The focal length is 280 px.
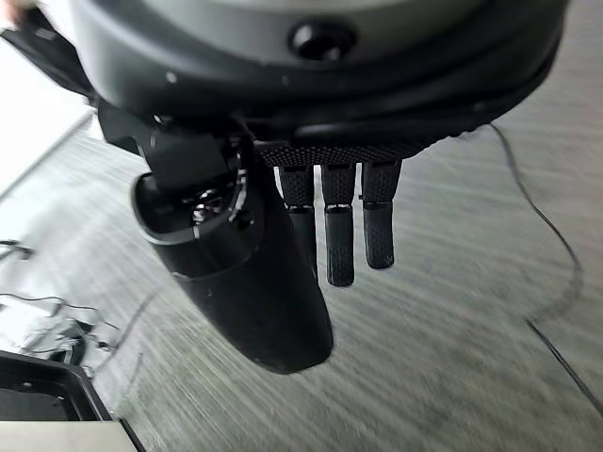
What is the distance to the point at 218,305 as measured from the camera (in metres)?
0.068

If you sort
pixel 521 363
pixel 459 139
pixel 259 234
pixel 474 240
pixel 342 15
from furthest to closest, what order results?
pixel 459 139 → pixel 474 240 → pixel 521 363 → pixel 259 234 → pixel 342 15

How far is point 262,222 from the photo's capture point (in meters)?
0.065

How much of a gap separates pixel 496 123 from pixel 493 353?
1.999ft

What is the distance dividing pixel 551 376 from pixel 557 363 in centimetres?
2.5

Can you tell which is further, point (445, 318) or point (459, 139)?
point (459, 139)

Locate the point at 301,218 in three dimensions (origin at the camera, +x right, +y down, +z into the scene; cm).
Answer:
(0.1, -0.9, 14.1)

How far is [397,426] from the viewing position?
0.518 meters

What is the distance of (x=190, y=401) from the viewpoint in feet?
2.336

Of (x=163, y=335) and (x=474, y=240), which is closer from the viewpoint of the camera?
(x=474, y=240)

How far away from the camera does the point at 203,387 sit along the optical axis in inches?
28.30

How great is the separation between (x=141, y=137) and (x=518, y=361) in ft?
2.119

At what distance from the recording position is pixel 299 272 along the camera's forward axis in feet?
0.254

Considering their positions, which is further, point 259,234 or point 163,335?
point 163,335

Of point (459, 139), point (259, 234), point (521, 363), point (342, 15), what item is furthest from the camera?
point (459, 139)

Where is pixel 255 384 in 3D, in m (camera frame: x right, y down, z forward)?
(-0.105, 0.346, 0.668)

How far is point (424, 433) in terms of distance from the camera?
496 millimetres

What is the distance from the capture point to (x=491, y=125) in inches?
30.62

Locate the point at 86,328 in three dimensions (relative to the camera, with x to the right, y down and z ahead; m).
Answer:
(-0.780, 0.331, 1.035)

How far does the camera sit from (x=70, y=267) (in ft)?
4.353

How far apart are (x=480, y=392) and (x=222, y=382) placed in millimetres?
554

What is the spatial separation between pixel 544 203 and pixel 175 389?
0.986 metres

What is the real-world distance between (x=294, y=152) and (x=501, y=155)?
84.2 cm
